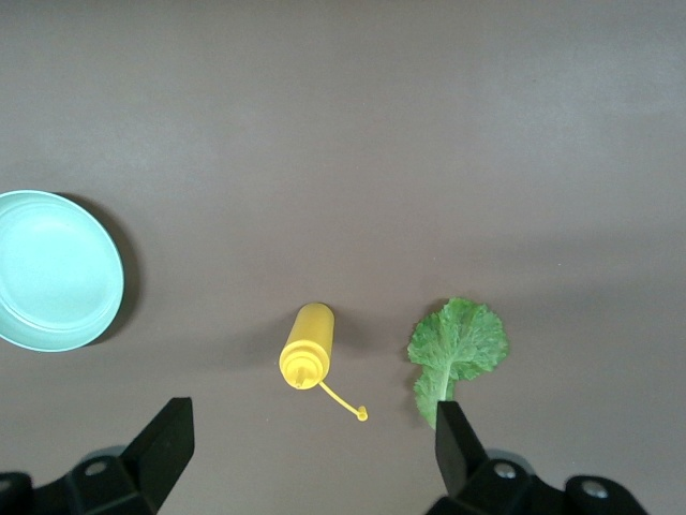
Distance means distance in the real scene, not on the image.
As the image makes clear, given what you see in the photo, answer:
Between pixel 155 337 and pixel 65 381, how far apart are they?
5.57 inches

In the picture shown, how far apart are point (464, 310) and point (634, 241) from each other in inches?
8.76

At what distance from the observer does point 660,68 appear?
1.526ft

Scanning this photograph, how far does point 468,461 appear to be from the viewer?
4.44 inches

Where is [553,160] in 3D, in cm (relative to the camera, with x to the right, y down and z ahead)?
(24.5, -11.6, 48.5)

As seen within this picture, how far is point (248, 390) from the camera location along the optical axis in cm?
54.5

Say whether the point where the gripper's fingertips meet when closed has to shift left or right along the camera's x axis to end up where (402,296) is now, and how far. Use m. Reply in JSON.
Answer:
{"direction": "right", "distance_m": 0.082}

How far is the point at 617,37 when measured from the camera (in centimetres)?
46.0

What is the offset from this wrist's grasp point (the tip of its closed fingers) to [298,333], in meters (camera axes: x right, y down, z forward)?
(-0.037, 0.015, 0.257)

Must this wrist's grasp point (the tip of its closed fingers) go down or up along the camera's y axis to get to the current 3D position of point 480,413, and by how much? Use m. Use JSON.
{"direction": "down", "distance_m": 0.145}

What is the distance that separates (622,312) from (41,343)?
731 millimetres

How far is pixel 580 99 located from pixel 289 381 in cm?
44.6

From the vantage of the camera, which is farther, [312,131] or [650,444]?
[650,444]

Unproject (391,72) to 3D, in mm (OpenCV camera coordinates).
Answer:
(52, -212, 469)

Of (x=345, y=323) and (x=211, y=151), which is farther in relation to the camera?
(x=345, y=323)

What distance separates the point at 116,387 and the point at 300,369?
0.32m

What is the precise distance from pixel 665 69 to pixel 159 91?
22.73 inches

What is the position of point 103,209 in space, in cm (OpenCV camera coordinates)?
(-29.5, -6.0, 50.2)

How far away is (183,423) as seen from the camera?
0.14 metres

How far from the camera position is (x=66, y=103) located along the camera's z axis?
479 mm

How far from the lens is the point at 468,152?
0.48 meters

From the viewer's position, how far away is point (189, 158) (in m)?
0.49

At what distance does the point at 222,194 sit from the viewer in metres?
0.50

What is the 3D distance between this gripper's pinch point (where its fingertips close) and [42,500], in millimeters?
89
